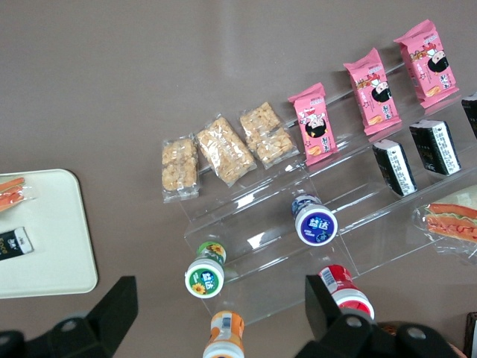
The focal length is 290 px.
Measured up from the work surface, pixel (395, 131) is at 8.3 cm.
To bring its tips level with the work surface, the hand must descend 39.9 cm.
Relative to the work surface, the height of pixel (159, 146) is 0.0 cm.
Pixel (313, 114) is 6.8 cm above the work surface.
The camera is 54.1 cm above the work surface.
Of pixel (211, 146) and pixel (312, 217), pixel (211, 146) is lower.
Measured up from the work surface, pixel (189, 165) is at 4.5 cm.
